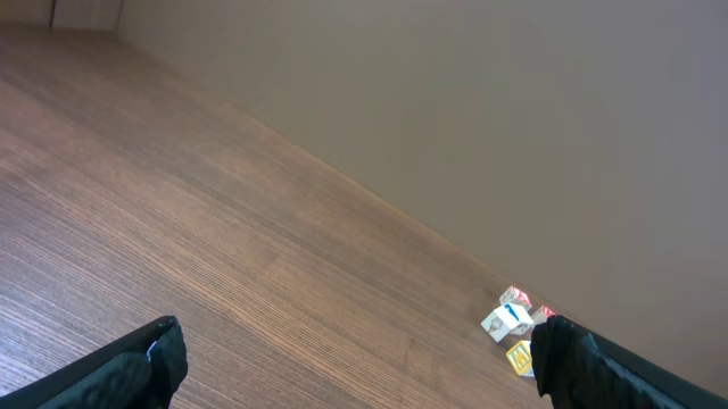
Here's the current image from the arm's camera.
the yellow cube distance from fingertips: 42.2 cm
